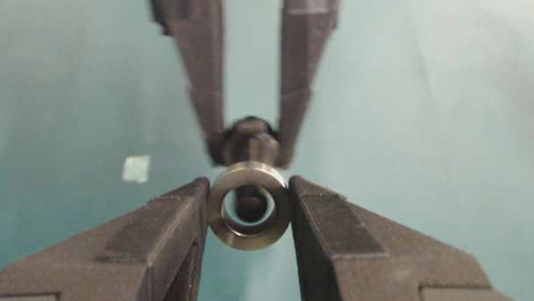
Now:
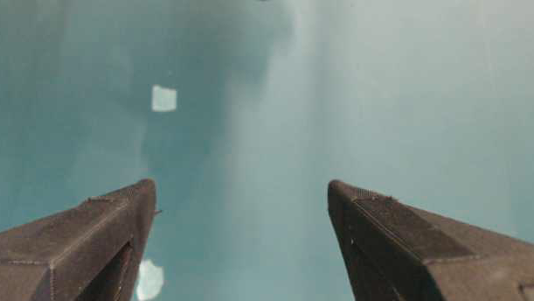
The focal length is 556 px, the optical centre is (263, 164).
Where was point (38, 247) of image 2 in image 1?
on the gripper
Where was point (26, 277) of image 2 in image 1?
on the gripper
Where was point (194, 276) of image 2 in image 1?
out of view
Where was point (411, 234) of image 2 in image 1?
on the gripper
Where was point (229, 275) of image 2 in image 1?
out of view
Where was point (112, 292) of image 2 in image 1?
on the gripper
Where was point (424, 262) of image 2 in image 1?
on the gripper
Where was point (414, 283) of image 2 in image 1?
on the gripper
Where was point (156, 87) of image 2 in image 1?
out of view
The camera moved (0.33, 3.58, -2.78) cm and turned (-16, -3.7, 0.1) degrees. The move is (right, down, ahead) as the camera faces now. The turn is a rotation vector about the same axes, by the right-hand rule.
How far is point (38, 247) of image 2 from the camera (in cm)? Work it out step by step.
Same point in image 1: it moves with the camera, so can't triangulate
Depth by eye ≈ 9.2 cm
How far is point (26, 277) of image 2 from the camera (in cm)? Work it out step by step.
Same point in image 1: it moves with the camera, so can't triangulate
Depth by eye ≈ 8.1 cm
